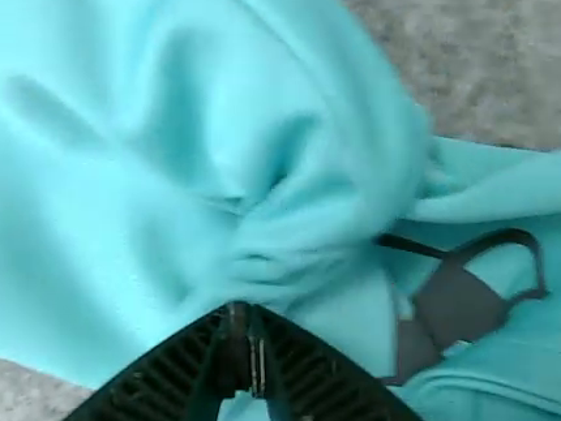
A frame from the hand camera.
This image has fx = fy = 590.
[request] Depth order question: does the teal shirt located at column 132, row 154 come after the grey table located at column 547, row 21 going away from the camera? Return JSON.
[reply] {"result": false}
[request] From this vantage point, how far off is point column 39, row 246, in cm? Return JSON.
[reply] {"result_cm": 13.7}
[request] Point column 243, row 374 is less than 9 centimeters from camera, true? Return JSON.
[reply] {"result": false}
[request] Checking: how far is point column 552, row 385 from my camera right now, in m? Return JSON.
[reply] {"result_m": 0.126}
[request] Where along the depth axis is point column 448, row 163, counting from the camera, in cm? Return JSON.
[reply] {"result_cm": 13.2}
